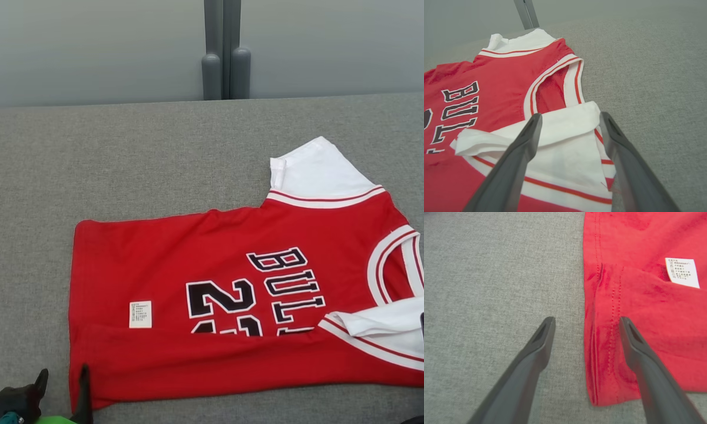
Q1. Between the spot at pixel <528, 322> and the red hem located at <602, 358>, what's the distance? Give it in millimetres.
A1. 59 millimetres

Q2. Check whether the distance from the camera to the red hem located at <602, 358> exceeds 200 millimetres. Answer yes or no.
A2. No

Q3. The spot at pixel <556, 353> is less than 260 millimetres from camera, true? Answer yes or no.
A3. Yes

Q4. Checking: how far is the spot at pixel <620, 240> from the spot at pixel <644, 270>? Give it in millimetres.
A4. 44 millimetres

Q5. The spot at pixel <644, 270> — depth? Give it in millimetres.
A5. 136 millimetres

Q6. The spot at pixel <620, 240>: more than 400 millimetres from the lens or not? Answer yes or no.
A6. No

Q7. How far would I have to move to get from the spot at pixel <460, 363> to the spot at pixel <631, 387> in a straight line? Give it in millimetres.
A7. 111 millimetres

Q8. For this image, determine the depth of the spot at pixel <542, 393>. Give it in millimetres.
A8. 104 millimetres

